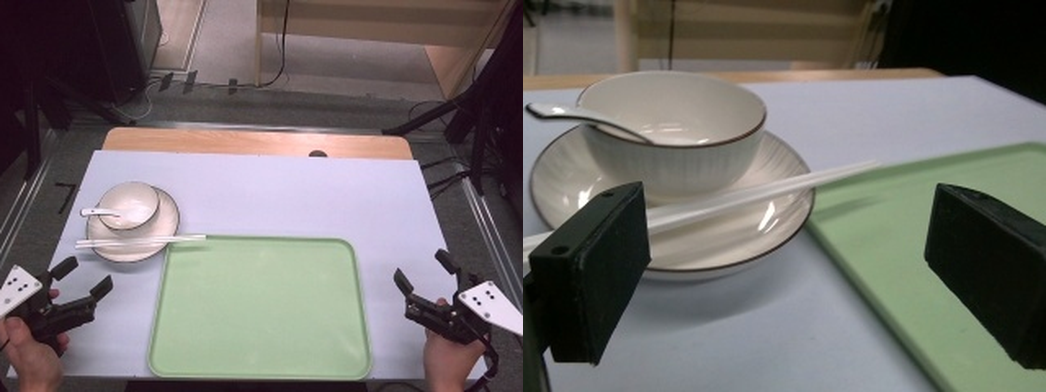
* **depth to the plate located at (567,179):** 218 millimeters.
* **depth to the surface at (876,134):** 426 millimeters.
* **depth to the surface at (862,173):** 314 millimeters.
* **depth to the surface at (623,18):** 1409 millimeters.
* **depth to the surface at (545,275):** 60 millimeters.
